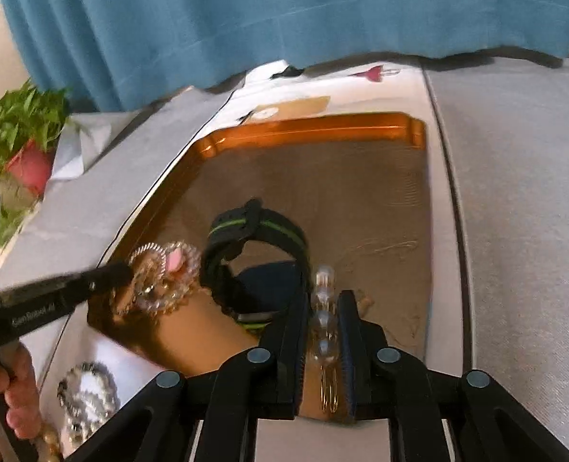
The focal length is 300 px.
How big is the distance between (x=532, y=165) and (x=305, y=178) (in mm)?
192

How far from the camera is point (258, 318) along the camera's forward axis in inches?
5.97

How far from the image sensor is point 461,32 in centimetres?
26.0

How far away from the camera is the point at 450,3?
0.776 feet

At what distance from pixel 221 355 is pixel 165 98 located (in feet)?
2.08

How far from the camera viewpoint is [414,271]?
0.15 metres

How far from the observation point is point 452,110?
0.25 metres

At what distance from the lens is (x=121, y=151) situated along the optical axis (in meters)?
0.51

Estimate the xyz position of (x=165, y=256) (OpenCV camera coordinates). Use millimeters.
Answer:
(-97, 21, 226)

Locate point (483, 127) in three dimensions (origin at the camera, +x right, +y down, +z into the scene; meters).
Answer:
(0.182, -0.097, 0.216)

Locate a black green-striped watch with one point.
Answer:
(254,246)

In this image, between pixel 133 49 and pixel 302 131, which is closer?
pixel 302 131

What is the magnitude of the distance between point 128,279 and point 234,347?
112 mm

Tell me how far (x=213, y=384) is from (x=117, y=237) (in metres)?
0.28

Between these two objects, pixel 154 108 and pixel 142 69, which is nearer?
pixel 142 69

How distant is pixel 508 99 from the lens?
9.19 inches

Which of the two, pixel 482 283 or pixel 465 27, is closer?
pixel 482 283

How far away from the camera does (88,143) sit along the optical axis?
20.47 inches

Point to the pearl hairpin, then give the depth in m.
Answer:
[322, 318], 0.112 m
